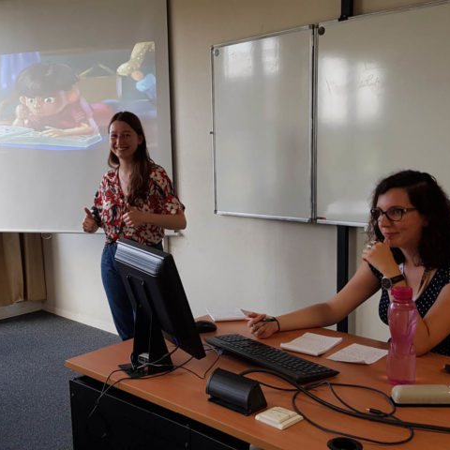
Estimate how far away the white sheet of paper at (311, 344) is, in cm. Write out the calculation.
Opposite edges: (280, 346), (341, 338)
Real size ≈ 20.4 cm
Apparent size = √((341 − 280)² + (346 − 338)²) = 62 px
Focal length ≈ 550 px
Depth = focal length × real size ÷ apparent size = 550 × 20.4 ÷ 62 = 181.0 cm
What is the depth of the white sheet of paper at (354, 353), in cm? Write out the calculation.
Opposite edges: (327, 358), (387, 351)
Real size ≈ 19.1 cm
Apparent size = √((387 − 327)² + (358 − 351)²) = 60 px
Depth = focal length × real size ÷ apparent size = 550 × 19.1 ÷ 60 = 175.1 cm
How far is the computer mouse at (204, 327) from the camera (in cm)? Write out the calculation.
Opposite edges: (196, 326), (217, 326)
Real size ≈ 7.7 cm
Apparent size = 217 − 196 = 21 px
Depth = focal length × real size ÷ apparent size = 550 × 7.7 ÷ 21 = 201.7 cm
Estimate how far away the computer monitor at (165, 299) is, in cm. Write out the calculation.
Opposite edges: (131, 240), (139, 376)
Real size ≈ 38.8 cm
Apparent size = √((139 − 131)² + (376 − 240)²) = 136 px
Depth = focal length × real size ÷ apparent size = 550 × 38.8 ÷ 136 = 156.9 cm
